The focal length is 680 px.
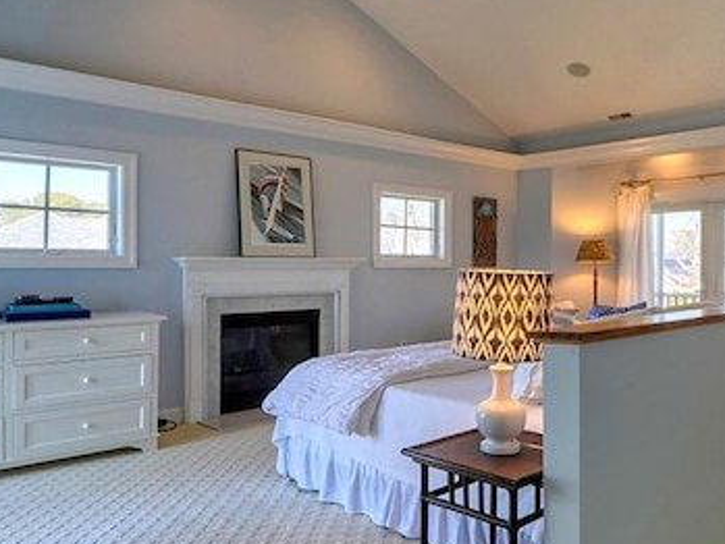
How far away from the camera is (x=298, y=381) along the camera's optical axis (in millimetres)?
3810

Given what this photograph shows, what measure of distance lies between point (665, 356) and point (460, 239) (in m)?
5.32

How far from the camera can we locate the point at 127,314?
4771mm

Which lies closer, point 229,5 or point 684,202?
point 229,5

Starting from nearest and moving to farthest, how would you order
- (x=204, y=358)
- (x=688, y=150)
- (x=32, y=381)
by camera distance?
(x=32, y=381) < (x=204, y=358) < (x=688, y=150)

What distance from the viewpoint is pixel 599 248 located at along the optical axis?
7361 millimetres

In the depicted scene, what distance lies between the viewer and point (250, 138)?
5.84m

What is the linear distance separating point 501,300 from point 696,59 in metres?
4.77

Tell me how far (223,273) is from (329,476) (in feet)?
8.01

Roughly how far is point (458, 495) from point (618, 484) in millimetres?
1069

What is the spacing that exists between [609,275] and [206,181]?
4.71 m

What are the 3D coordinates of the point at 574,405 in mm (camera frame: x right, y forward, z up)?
(557, 1718, -352)

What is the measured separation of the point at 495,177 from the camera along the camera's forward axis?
25.4 ft

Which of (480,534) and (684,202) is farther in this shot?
(684,202)

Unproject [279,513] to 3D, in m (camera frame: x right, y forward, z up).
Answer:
(-0.41, 3.36, -1.21)

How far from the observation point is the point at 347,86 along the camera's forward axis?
6.51 m

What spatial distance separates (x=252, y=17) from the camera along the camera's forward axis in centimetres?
591

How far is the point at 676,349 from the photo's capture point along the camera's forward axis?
6.87 ft

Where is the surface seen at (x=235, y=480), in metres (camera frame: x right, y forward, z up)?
(-0.72, 3.93, -1.21)

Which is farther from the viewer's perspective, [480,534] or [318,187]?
[318,187]

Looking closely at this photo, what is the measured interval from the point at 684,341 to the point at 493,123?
5.95m

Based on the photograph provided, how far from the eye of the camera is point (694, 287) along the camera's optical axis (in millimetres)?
7068

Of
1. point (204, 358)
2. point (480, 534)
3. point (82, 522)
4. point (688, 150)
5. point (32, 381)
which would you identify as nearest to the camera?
point (480, 534)
